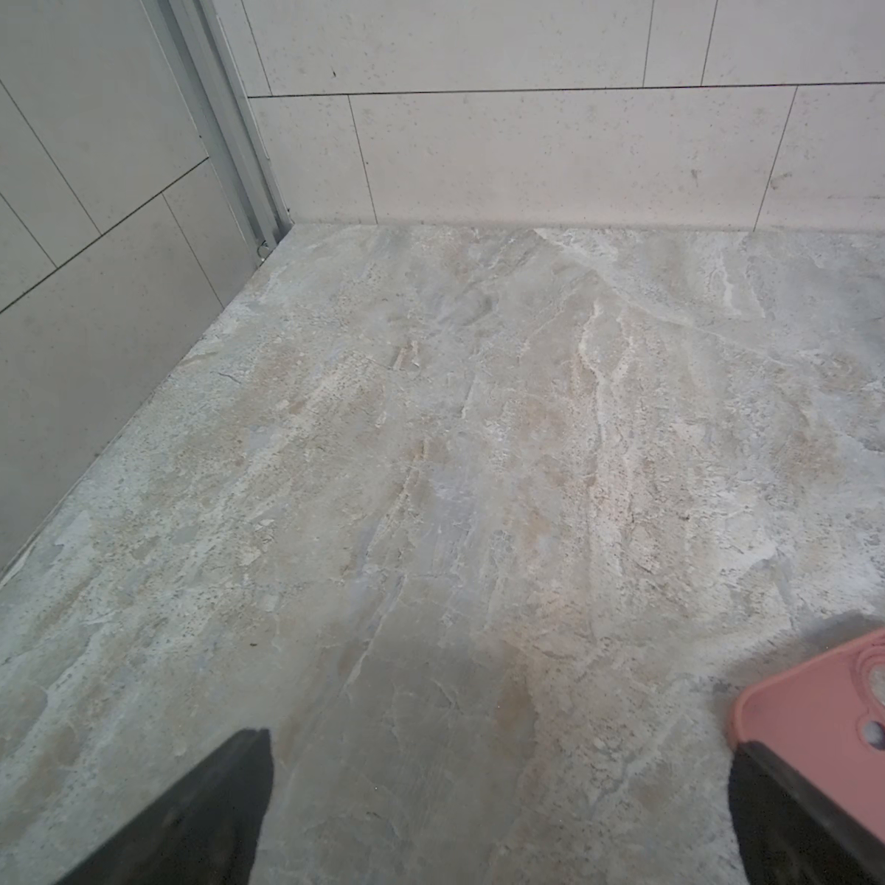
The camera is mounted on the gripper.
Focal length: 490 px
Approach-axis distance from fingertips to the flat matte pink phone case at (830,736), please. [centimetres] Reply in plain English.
Depth-wise, along the approach, the flat matte pink phone case at (830,736) lies in front of the fingers by 4.0 cm.
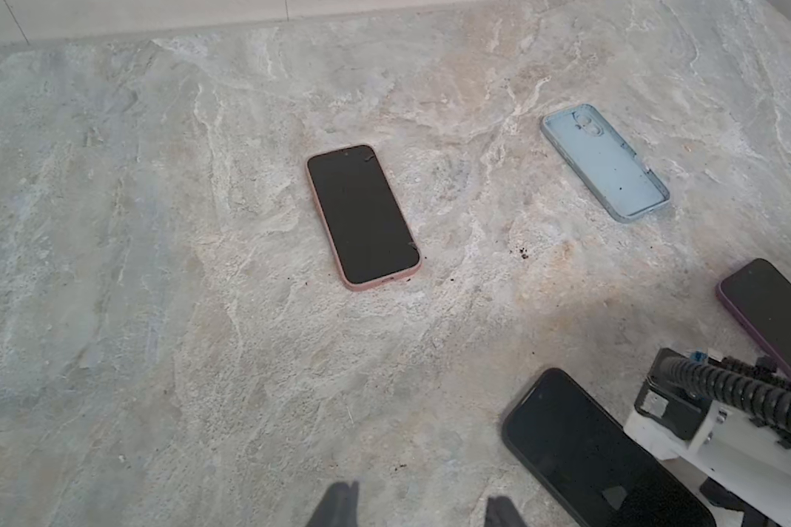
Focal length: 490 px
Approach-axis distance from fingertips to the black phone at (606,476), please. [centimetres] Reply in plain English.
Depth-wise, along the approach, the black phone at (606,476) lies in front of the fingers by 18.2 cm.
